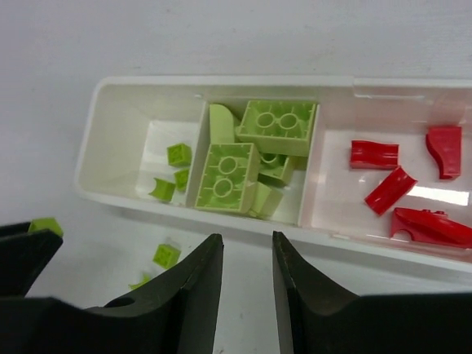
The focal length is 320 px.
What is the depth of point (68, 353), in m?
0.04
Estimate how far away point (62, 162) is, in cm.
34.2
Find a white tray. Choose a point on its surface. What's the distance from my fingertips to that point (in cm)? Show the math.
Where the fingertips would meet: at (247, 239), depth ≈ 14.9 cm
White tray: at (139, 116), depth ≈ 29.2 cm
Forward = object depth - fingertip depth = 29.2 - 14.9 = 14.3 cm
Right of the fingertips ≈ -10.3 cm
Down from the fingertips ≈ -9.4 cm
Straight-line distance = √(forward² + right² + down²) = √(14.3² + (-10.3)² + (-9.4)²) = 20.0 cm
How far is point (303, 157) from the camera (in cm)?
23.8
